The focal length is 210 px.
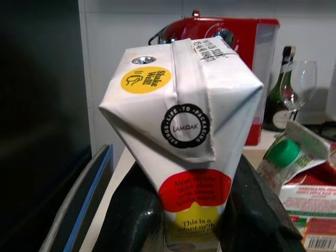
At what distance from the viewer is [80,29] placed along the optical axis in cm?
58.7

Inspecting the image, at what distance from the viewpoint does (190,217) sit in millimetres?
63

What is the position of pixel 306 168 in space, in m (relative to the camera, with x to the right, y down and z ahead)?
(0.117, 0.035, 0.183)

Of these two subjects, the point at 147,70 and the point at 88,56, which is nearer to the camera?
the point at 147,70

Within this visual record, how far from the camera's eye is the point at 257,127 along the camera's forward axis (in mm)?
494

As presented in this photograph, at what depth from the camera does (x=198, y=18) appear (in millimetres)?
419

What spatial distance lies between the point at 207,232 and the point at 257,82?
0.047 meters

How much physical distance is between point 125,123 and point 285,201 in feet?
0.618

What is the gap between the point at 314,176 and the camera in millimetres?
189

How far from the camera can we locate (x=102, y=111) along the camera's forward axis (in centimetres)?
5.6

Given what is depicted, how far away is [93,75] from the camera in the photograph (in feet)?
2.075

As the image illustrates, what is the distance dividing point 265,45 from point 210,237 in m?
0.482

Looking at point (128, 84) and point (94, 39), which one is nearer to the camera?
point (128, 84)

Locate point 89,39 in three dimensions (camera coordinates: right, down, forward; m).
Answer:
(-0.224, -0.250, 0.601)

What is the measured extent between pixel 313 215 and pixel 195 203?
0.188 m

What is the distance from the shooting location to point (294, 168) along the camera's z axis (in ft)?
0.626

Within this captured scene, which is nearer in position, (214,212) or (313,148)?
(214,212)
